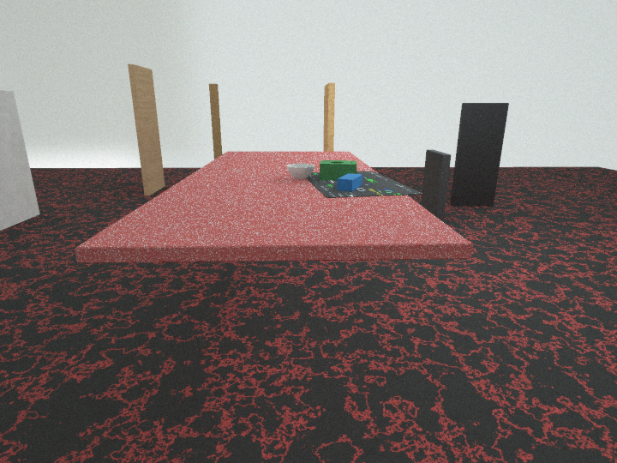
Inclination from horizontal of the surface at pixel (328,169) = 90 degrees
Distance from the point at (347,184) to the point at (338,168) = 0.17 m
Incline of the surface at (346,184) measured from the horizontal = 90 degrees
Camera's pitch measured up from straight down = 72 degrees
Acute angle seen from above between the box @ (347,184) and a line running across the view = 67 degrees
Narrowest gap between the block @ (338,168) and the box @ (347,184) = 0.06 m
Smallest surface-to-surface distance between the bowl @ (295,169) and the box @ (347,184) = 0.13 m
